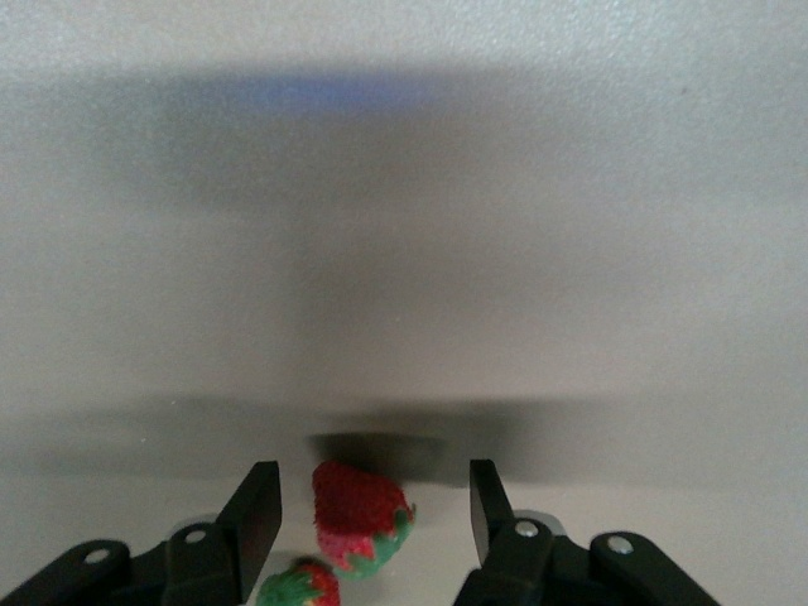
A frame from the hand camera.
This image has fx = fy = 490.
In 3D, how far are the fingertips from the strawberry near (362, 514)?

0.6 in.

